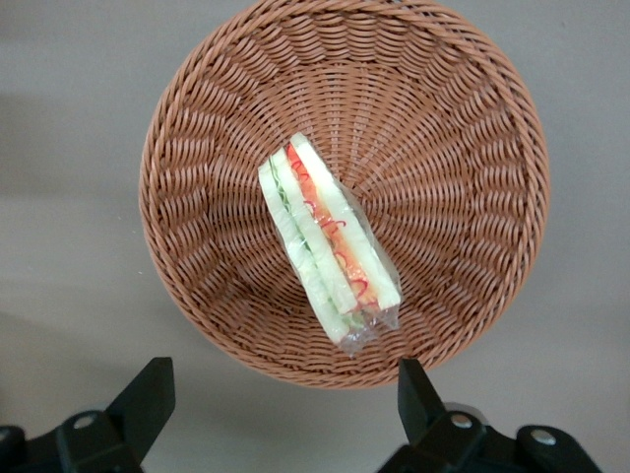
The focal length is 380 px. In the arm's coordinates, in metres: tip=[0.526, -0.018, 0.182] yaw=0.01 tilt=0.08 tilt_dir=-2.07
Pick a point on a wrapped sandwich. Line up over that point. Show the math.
Wrapped sandwich: at (328, 242)
Where the gripper would land: (310, 252)
Gap right in the picture ≈ 0.016 m
Gap up in the picture ≈ 0.033 m
Picture right, in the arm's axes = (cos(yaw), sin(yaw)) = (cos(0.01), sin(0.01)) = (1.000, 0.010)
Picture up, in the arm's axes = (-sin(yaw), cos(yaw)) = (-0.010, 1.000)
Move = gap right × picture right + gap up × picture up = 0.016 × (1.000, 0.010) + 0.033 × (-0.010, 1.000) = (0.016, 0.033) m
Target = tip + move = (0.526, -0.018) + (0.016, 0.033) = (0.542, 0.015) m
Distance to move = √(0.016² + 0.033²) = 0.037 m
Already lined up (within 0.02 m)? 0.037 ≥ 0.02, so no
